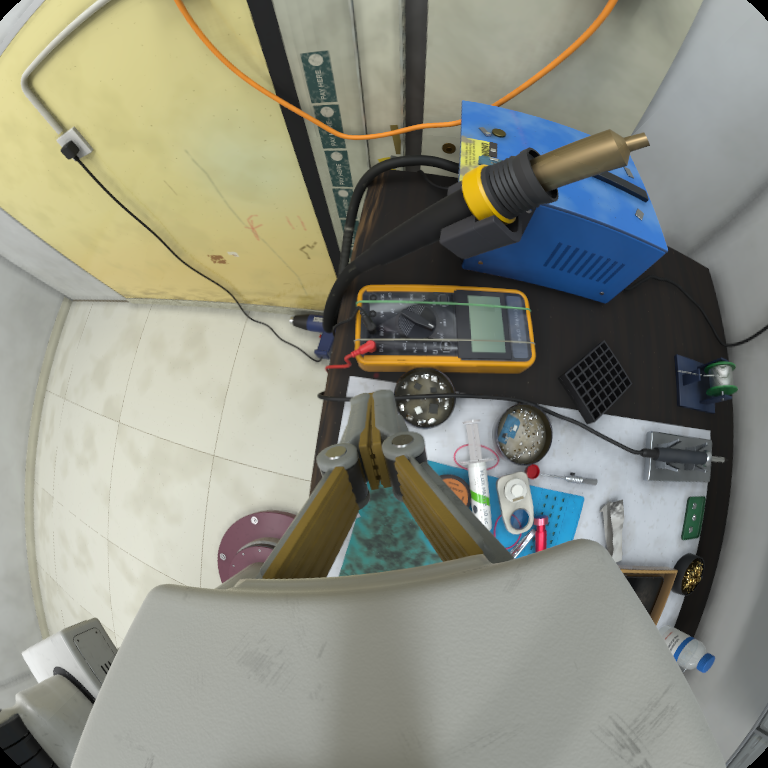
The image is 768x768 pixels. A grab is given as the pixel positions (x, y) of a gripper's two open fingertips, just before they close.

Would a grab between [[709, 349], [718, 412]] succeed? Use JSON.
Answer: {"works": true}

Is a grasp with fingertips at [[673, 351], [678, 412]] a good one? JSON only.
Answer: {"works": false, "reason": "slips"}

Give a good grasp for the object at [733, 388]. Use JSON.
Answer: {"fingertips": [[711, 353], [716, 406]]}

